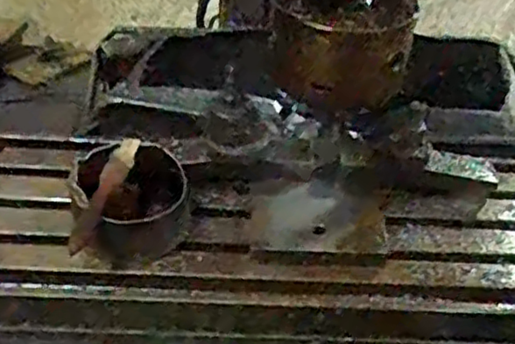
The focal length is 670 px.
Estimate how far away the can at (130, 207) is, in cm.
62.1
